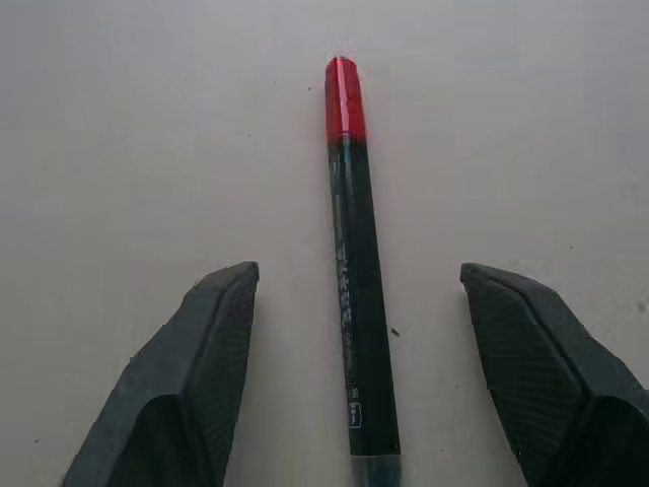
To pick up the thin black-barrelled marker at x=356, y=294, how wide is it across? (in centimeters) 1.1
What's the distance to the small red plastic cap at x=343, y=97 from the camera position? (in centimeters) 11.6
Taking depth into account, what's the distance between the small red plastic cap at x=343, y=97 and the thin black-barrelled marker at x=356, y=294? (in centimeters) 5.8
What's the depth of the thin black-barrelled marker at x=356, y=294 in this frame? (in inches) 3.8
